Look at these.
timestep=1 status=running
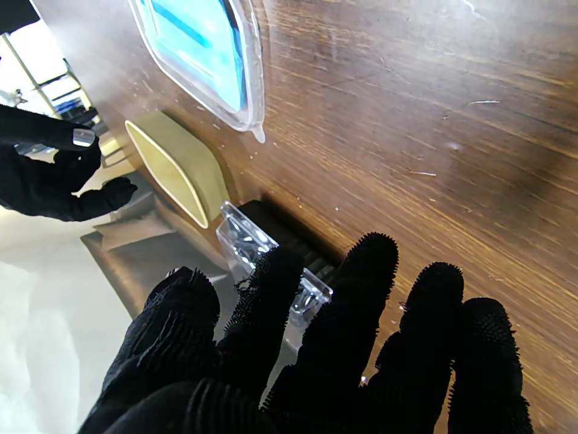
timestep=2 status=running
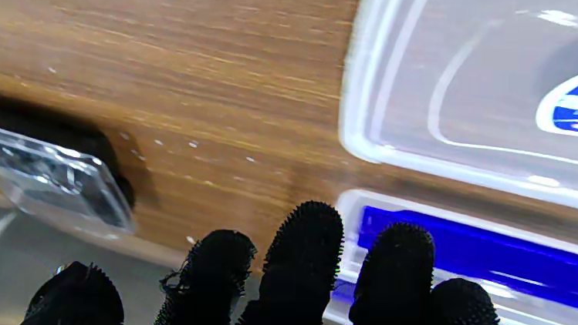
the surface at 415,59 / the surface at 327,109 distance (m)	0.061
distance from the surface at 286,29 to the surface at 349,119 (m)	0.058
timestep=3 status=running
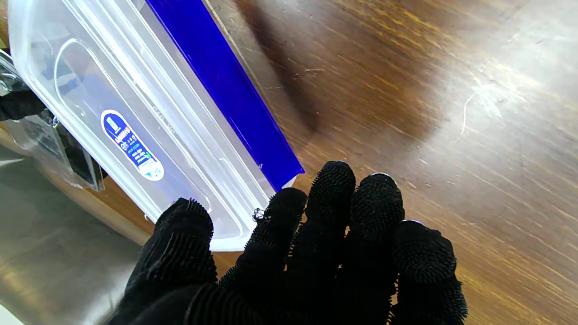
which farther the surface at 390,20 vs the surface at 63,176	surface at 63,176
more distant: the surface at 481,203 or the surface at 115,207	surface at 115,207
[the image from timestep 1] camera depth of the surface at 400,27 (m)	0.131
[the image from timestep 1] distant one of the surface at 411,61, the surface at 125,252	surface at 125,252
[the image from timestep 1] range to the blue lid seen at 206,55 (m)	0.254
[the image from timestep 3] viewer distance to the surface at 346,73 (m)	0.144
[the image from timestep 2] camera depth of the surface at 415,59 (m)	0.200
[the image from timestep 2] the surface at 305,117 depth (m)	0.260
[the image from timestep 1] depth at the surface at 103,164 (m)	0.943
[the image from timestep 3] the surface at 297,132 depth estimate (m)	0.185
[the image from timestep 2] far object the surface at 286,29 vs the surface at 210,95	surface at 210,95
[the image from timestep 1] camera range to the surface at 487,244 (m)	0.158
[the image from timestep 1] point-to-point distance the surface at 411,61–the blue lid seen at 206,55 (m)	0.174
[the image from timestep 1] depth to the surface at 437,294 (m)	0.116
